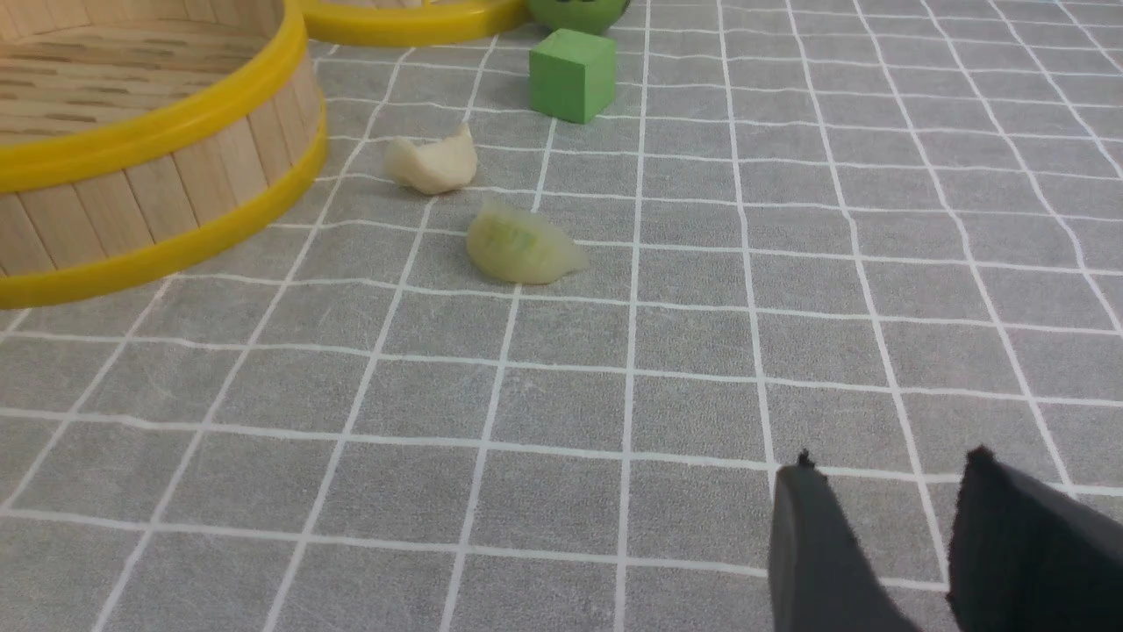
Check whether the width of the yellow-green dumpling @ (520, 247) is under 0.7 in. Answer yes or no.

no

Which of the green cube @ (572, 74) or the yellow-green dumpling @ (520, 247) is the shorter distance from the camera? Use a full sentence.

Out of the green cube @ (572, 74) and the yellow-green dumpling @ (520, 247), closest to the camera is the yellow-green dumpling.

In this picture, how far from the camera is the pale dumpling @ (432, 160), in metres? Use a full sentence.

The pale dumpling @ (432, 160) sits 0.372 m from the camera.

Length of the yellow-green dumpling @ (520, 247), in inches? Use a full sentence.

End to end, the yellow-green dumpling @ (520, 247) spans about 2.1 in.

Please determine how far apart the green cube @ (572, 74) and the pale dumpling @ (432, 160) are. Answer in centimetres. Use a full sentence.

The distance from the green cube @ (572, 74) to the pale dumpling @ (432, 160) is 10.4 cm.

